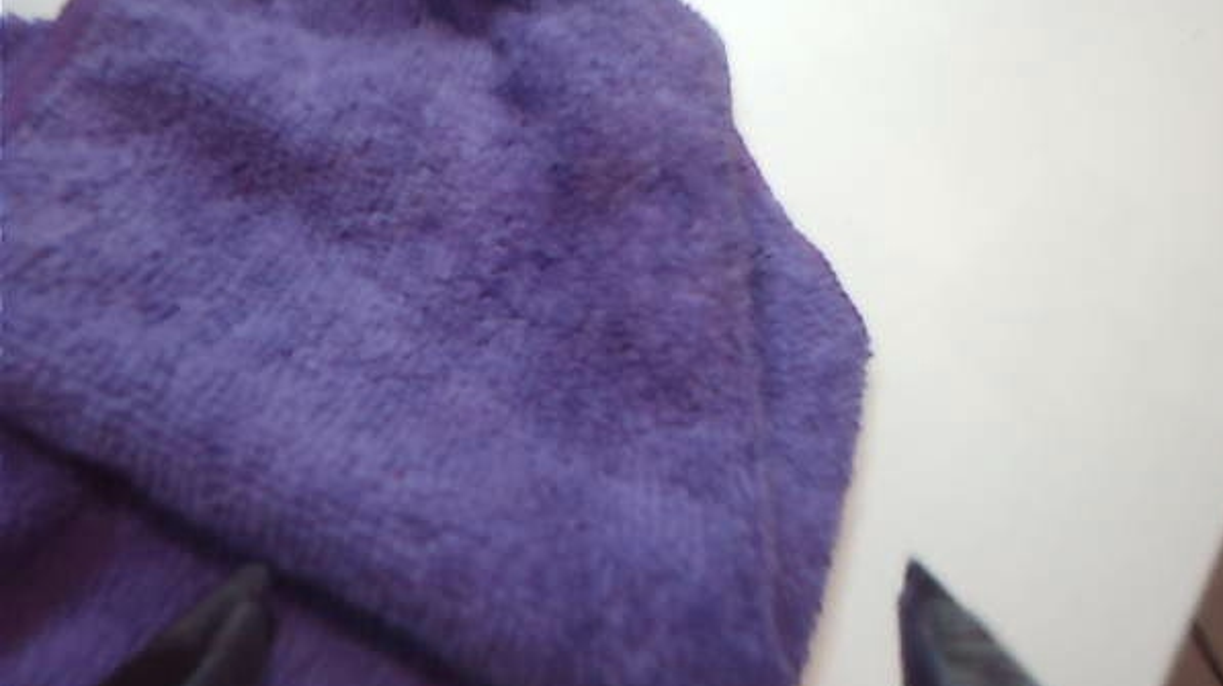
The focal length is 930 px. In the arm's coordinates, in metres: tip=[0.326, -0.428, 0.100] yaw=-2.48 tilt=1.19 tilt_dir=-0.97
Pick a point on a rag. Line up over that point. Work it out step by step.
Rag: at (410, 289)
Going straight down, the gripper lands at: (563, 660)
Error right in the picture ≈ -0.031 m
Error up in the picture ≈ 0.060 m
Picture right, in the arm's axes = (cos(yaw), sin(yaw)) = (cos(-2.48), sin(-2.48)) = (-0.789, -0.614)
Picture up, in the arm's axes = (-sin(yaw), cos(yaw)) = (0.614, -0.789)
Move = error right * picture right + error up * picture up = -0.031 * (-0.789, -0.614) + 0.060 * (0.614, -0.789) = (0.061, -0.028) m
Goal = tip + move = (0.326, -0.428) + (0.061, -0.028) = (0.387, -0.456) m
Distance to move = sqrt(0.061^2 + (-0.028)^2) = 0.067 m
Already lined up (within 0.02 m)? 0.067 >= 0.02, so no
